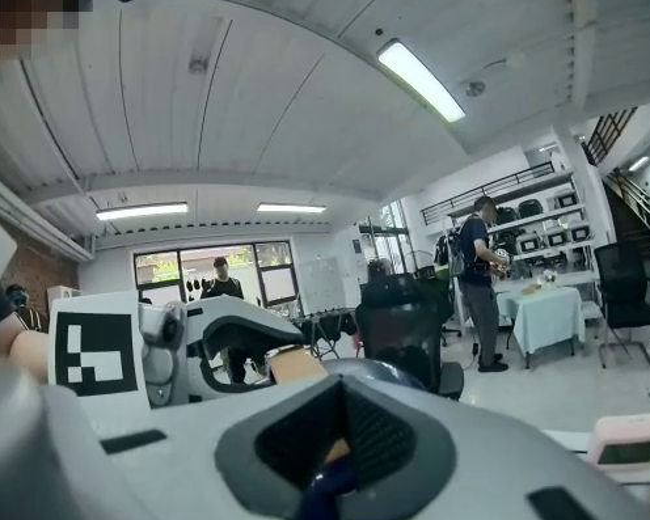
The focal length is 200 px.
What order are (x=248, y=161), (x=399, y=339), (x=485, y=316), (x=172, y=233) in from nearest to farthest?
(x=399, y=339) → (x=485, y=316) → (x=248, y=161) → (x=172, y=233)

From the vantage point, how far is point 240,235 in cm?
425.4

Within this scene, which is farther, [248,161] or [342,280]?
[342,280]

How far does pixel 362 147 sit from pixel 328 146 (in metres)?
0.469

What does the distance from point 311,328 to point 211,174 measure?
2269 mm

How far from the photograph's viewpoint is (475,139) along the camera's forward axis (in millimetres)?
2305

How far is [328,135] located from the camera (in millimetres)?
2183

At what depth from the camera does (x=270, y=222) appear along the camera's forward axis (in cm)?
456.1

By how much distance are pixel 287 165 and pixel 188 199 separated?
64.32 inches

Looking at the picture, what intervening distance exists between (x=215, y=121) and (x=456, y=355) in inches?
144.73

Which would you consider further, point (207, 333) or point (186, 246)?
point (186, 246)

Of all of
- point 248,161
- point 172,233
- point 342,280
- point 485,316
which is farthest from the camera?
point 342,280

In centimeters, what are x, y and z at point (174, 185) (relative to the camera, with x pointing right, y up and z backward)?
(-184.5, 94.7, -211.2)

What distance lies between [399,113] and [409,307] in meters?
2.154

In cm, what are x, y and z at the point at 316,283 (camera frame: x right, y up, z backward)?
(-20.4, -54.2, -455.1)

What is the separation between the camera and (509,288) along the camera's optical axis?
1797 mm

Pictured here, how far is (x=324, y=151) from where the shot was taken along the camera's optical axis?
2467mm

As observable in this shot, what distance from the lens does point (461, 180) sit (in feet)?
20.765

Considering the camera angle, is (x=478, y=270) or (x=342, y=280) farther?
(x=342, y=280)

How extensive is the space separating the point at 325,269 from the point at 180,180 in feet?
11.019

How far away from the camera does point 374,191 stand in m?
3.917

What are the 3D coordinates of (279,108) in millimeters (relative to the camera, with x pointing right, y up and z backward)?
(-454, 1465, -1683)

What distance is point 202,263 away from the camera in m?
3.975
